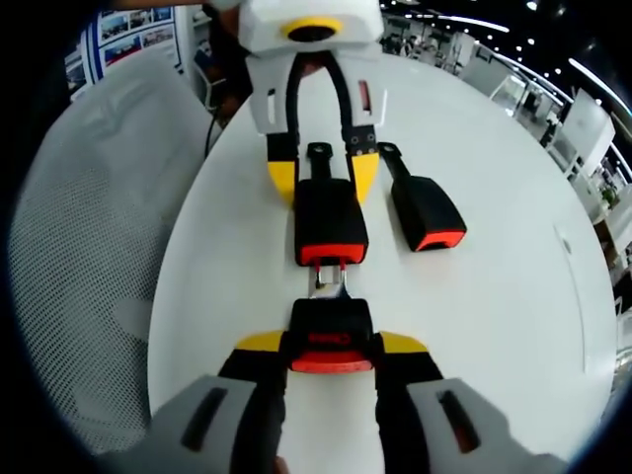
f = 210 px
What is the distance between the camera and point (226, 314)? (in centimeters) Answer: 13.0
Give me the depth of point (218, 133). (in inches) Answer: 10.0
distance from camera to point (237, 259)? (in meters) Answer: 0.153
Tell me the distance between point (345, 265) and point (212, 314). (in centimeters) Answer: 10.3
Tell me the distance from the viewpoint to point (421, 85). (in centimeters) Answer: 48.2
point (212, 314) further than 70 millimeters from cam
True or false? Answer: True
